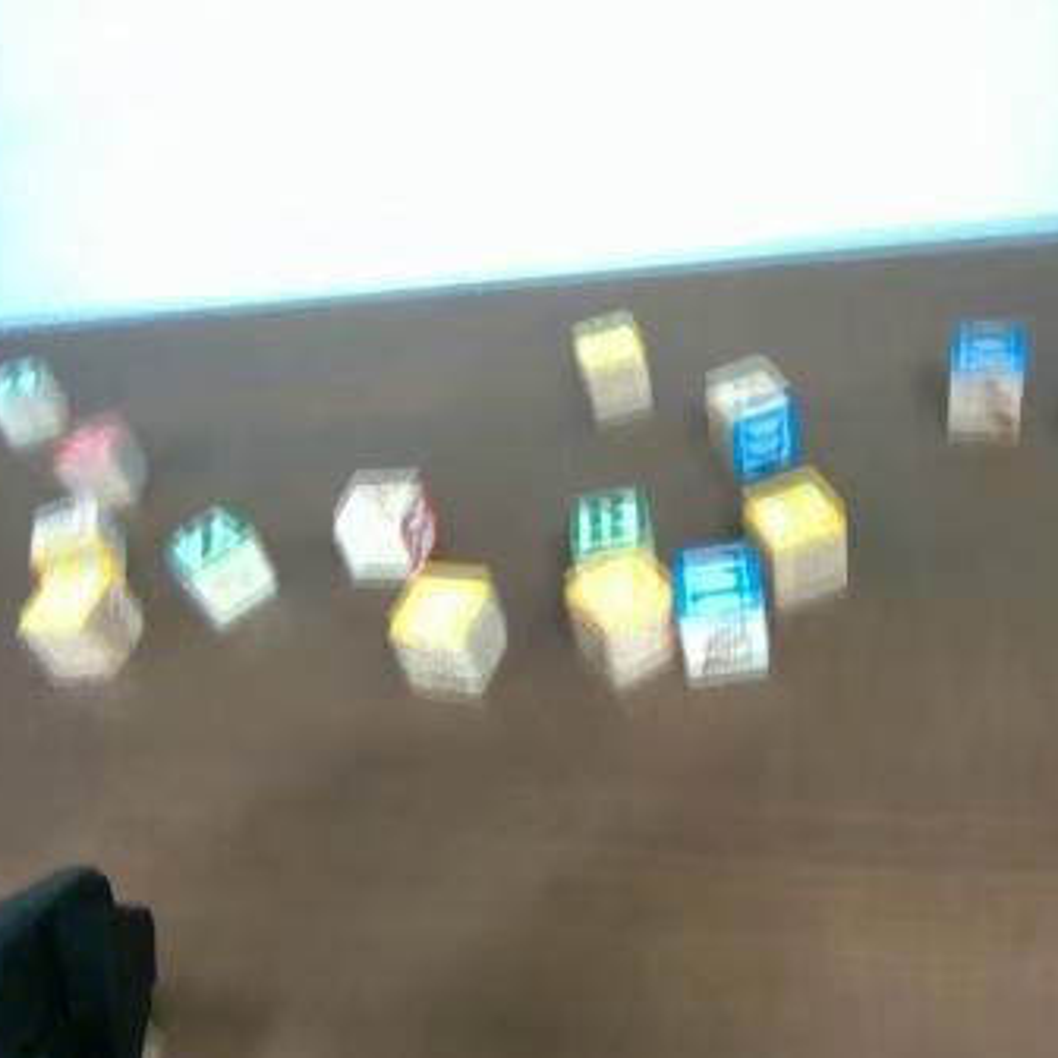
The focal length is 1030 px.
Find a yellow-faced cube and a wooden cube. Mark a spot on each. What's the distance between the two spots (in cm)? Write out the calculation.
Yellow-faced cube: pixel (798, 524), depth ≈ 38.0 cm
Wooden cube: pixel (385, 517), depth ≈ 42.9 cm
Gap in the image plane ≈ 16.4 cm
Depth gap = 42.9 - 38.0 = 4.9 cm
Distance = sqrt(gap in the image plane^2 + depth gap^2) = sqrt(16.4^2 + 4.9^2) = 17.1 cm
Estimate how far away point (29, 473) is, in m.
0.566
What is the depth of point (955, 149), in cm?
56.2
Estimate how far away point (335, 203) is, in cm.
63.4
